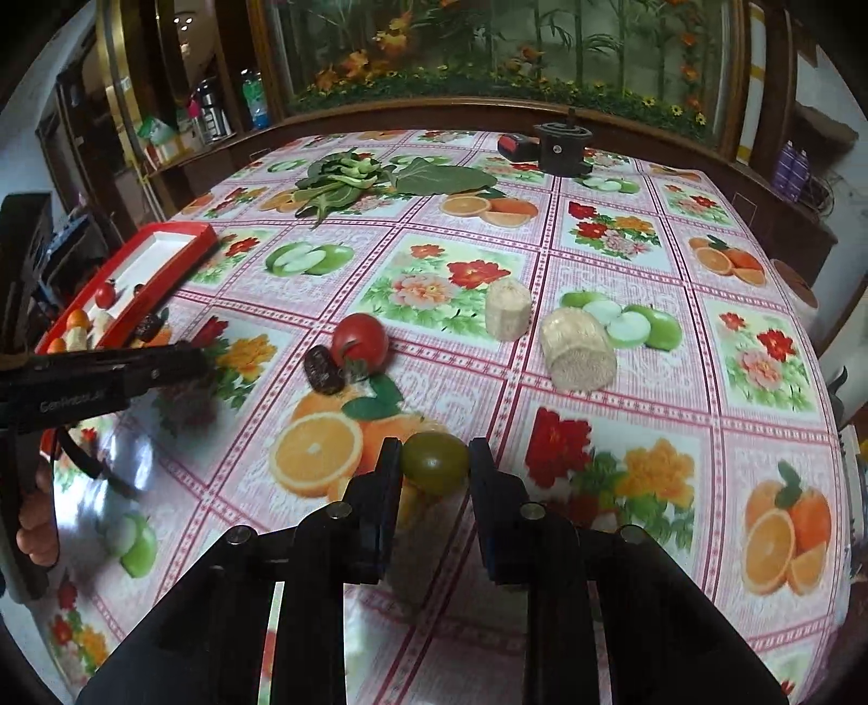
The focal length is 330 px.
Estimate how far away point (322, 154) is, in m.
0.452
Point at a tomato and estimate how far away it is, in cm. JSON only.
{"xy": [359, 341], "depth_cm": 15.7}
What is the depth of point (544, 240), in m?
0.244
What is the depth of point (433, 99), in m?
0.891
